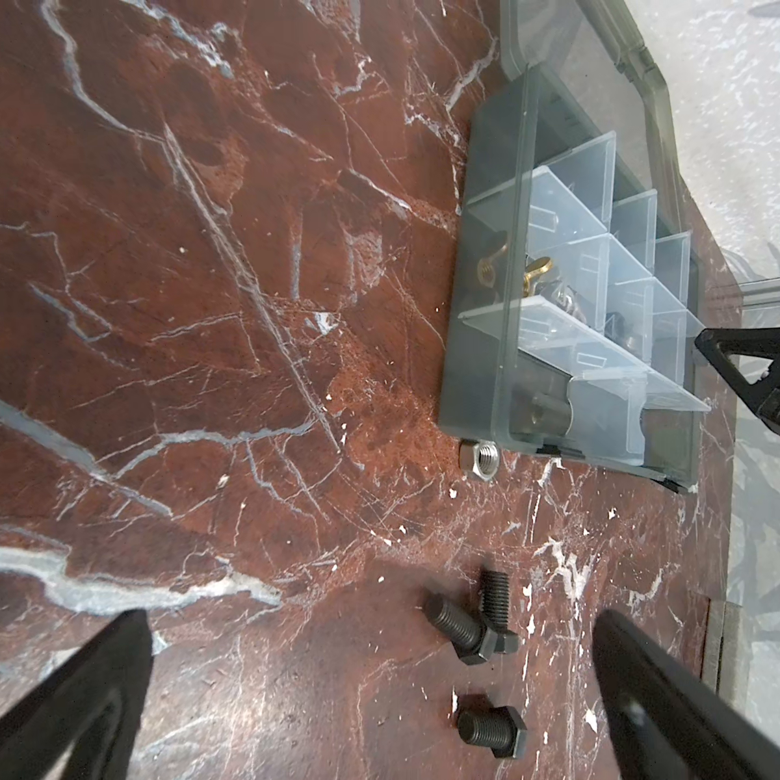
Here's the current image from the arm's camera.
**How far is the dark hex-headed screw at x=493, y=729 displaced sideways from the gripper fingers?**
69mm to the right.

**In 3D, how far are the fingertips from the black screw at x=493, y=605?**
Roughly 194mm.

**Gripper-frame vertical error to the dark hex-headed screw at x=493, y=729?**
191mm down.

**How far forward, along the gripper's axis, is the dark hex-headed screw at x=493, y=729 from the tips of the jaws?**
Roughly 81mm.

